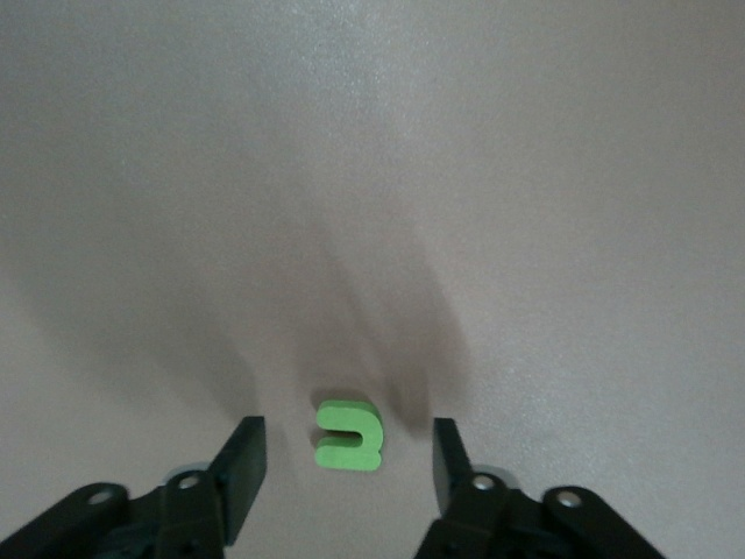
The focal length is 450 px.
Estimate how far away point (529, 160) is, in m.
0.154
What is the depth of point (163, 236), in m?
0.160
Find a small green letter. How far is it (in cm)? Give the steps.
Location: (355, 418)
Endpoints: (348, 469), (350, 401)
Size in pixels = √((350 - 348)² + (469 - 401)²) = 68 px
Actual size ≈ 2.5 cm
Distance from the camera = focal length × actual size / size in pixels = 450 × 2.5 / 68 = 16.5 cm
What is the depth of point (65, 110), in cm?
15.6
